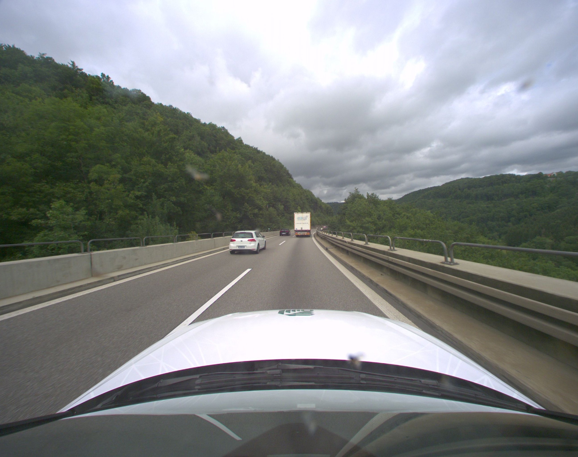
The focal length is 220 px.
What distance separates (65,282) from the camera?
5749 millimetres

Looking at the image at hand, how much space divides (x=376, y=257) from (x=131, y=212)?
83.2 feet

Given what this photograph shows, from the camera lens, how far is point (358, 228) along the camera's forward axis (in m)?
48.8

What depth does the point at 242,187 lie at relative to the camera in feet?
123

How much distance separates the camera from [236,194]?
3419 centimetres

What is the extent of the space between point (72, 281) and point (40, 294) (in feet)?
4.38

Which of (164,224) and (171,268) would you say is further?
(164,224)

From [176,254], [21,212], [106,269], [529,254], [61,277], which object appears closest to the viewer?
[61,277]

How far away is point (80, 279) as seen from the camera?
6.11 m

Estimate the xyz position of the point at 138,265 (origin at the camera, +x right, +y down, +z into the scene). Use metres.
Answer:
(-5.91, 1.46, 8.27)

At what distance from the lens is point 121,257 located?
7579 mm

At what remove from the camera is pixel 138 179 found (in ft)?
81.6

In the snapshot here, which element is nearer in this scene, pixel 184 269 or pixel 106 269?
pixel 106 269

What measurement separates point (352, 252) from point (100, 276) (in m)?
9.53

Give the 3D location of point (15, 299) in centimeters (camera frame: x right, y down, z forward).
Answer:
(-567, 146, 443)

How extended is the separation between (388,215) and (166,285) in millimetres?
72330

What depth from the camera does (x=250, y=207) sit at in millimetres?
36014

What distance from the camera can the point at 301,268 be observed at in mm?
8100

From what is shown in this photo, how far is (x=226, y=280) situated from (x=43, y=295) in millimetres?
3843

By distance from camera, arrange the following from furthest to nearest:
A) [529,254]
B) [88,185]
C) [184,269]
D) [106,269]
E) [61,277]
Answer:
1. [529,254]
2. [88,185]
3. [184,269]
4. [106,269]
5. [61,277]

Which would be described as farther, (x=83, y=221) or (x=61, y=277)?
(x=83, y=221)

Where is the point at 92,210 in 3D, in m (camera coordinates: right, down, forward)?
(-21.19, -1.79, 22.88)

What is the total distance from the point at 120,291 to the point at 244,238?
660 centimetres
